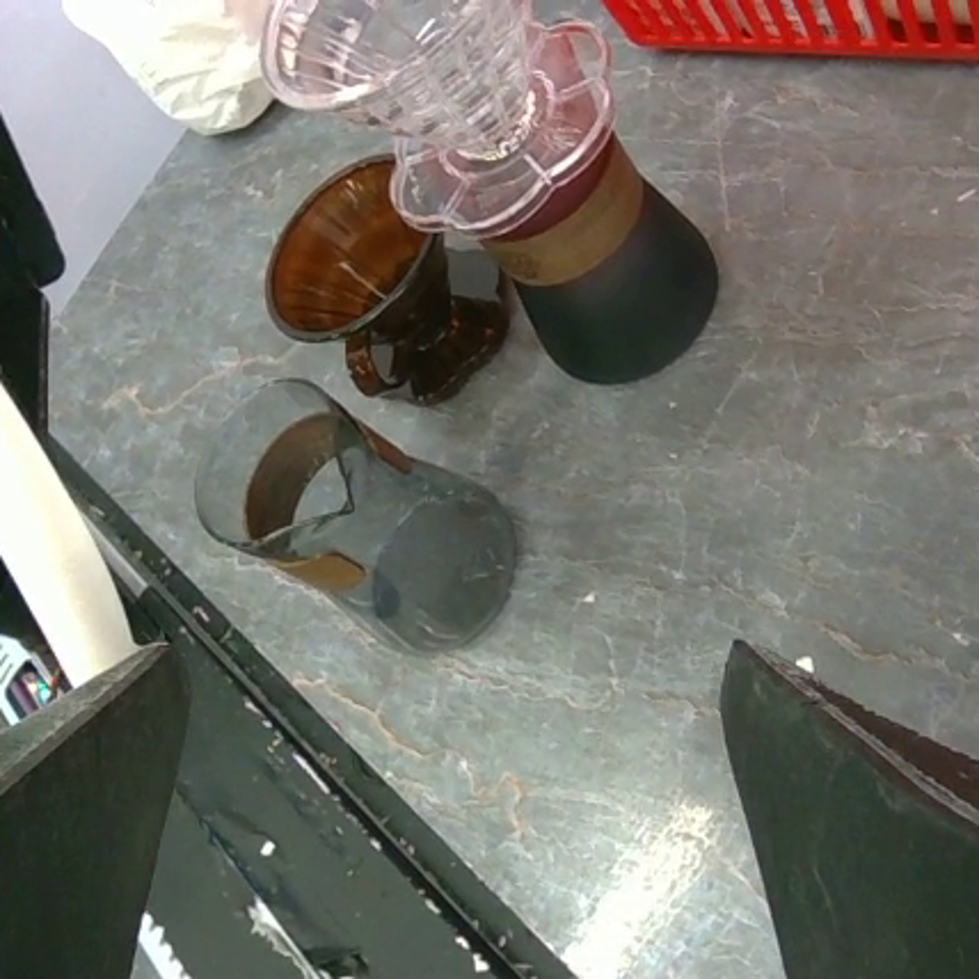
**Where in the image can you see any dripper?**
x=438, y=72

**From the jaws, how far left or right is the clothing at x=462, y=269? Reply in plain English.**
No clothing in view, so I can't say.

